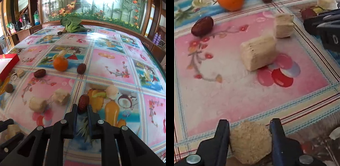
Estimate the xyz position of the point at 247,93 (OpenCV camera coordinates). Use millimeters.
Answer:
(-8, 8, 148)

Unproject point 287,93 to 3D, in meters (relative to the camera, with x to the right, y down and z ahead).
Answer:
(0.025, 0.008, 0.145)

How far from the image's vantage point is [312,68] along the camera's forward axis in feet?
0.521

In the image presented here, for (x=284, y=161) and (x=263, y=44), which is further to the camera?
(x=263, y=44)

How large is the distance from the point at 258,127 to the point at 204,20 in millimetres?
138

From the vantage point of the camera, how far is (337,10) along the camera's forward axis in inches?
6.35

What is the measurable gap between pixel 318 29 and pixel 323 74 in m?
0.052

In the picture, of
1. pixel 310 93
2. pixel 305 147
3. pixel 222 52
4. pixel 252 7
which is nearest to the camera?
pixel 305 147

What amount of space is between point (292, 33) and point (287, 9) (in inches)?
1.89

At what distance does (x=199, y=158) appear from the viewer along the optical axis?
0.077m

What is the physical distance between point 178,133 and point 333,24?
133 millimetres

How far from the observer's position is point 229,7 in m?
0.209

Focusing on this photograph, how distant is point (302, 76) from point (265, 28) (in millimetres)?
75

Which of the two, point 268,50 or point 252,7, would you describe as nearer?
point 268,50

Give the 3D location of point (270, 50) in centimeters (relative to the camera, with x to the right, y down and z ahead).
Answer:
(1.1, -2.7, 14.9)

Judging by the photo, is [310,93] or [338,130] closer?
[338,130]

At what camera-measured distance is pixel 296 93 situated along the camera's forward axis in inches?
5.69

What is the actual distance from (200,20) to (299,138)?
158 mm

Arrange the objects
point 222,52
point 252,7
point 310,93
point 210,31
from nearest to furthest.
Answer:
1. point 310,93
2. point 222,52
3. point 210,31
4. point 252,7

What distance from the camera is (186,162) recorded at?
0.240ft

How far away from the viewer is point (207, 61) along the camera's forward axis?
0.172m

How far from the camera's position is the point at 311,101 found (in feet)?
0.456

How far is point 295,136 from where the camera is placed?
0.403ft
